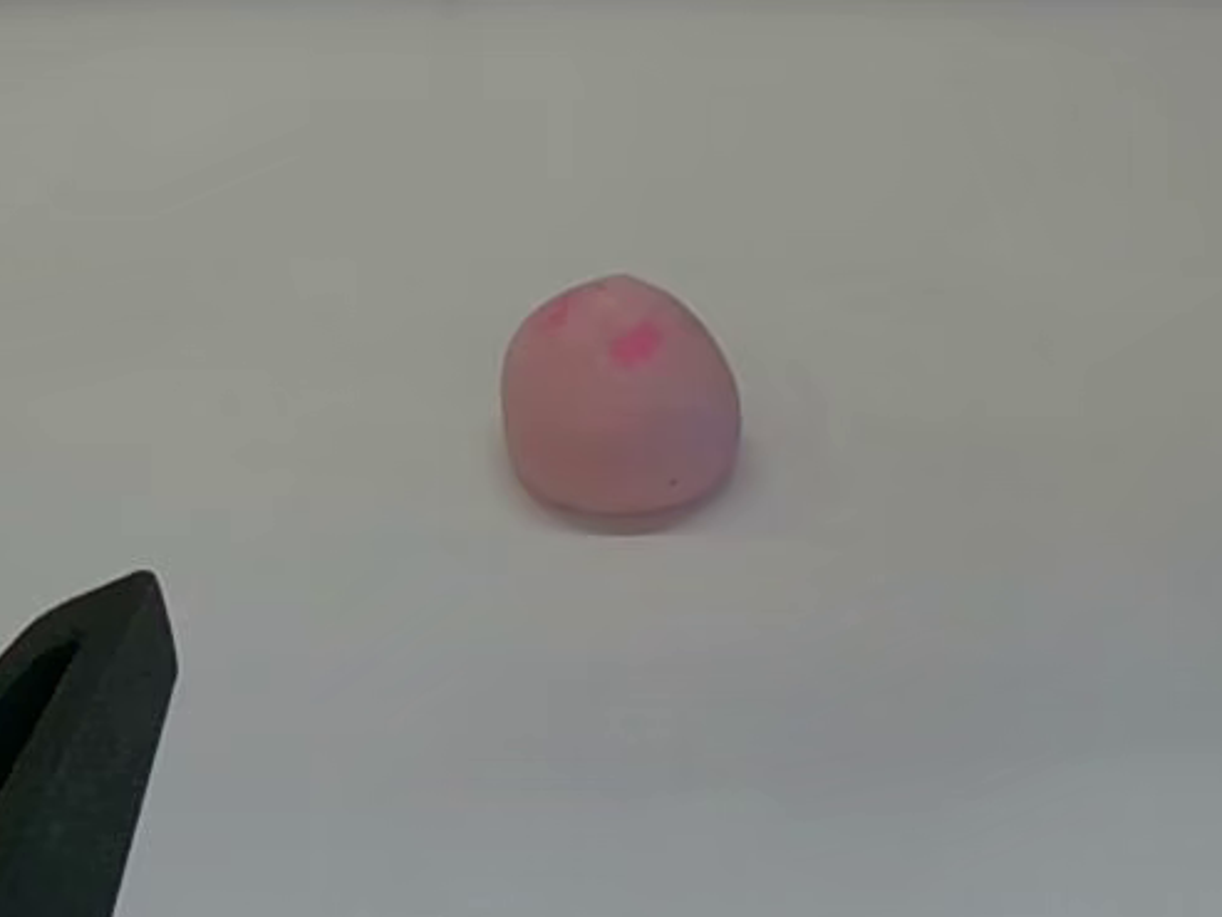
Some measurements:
the peach breadth (cm) = 5.9
lens-to-peach distance (cm) = 38.3
